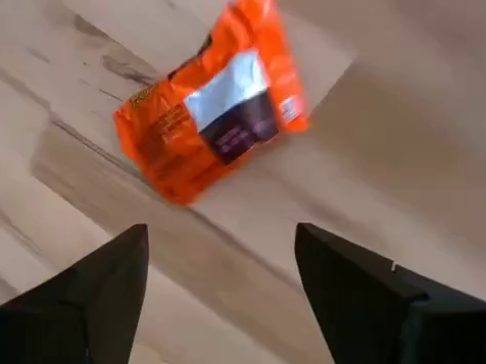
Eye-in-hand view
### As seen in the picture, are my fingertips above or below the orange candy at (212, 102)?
The fingertips appear below the orange candy at (212, 102) in the picture.

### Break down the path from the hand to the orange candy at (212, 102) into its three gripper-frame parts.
0.4 cm left, 3.9 cm up and 3.5 cm forward in the gripper frame.

